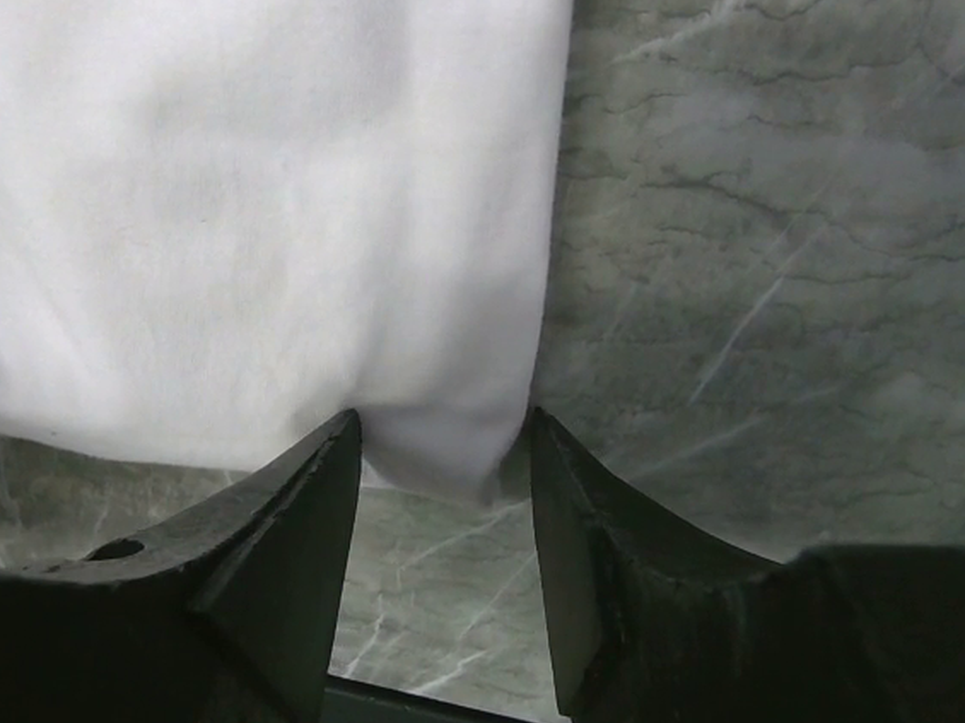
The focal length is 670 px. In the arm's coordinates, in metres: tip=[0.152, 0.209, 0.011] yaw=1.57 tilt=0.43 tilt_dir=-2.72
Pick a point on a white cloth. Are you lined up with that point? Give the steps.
White cloth: pixel (231, 199)
Where the gripper would land: (442, 431)
Offset right in the picture ~ -0.037 m
Offset up in the picture ~ 0.053 m
Picture right, in the arm's axes = (cos(yaw), sin(yaw)) = (cos(1.57), sin(1.57)) = (0.001, 1.000)
Picture up, in the arm's axes = (-sin(yaw), cos(yaw)) = (-1.000, 0.001)
Move = offset right * picture right + offset up * picture up = -0.037 * (0.001, 1.000) + 0.053 * (-1.000, 0.001) = (-0.053, -0.037) m
Target = tip + move = (0.152, 0.209) + (-0.053, -0.037) = (0.099, 0.172) m
Distance to move = sqrt((-0.053)**2 + (-0.037)**2) = 0.065 m
Lined up (within 0.02 m)? 0.065 >= 0.02, so no
